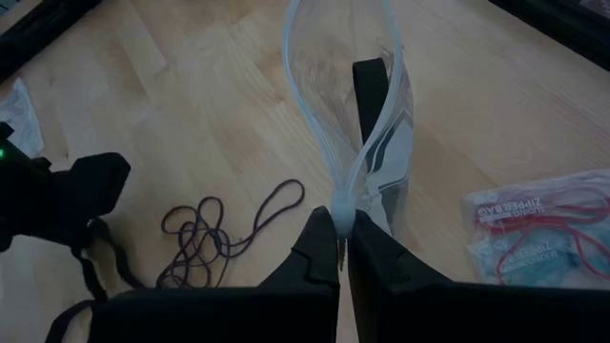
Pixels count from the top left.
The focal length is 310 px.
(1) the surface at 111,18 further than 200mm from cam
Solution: Yes
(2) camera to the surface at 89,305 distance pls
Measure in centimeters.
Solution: Around 31.1cm
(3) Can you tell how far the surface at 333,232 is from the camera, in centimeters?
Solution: Around 8.4cm
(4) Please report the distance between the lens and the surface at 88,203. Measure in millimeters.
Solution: Around 267mm
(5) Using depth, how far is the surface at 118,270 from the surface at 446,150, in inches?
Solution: Around 13.3in
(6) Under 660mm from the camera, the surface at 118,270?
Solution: Yes
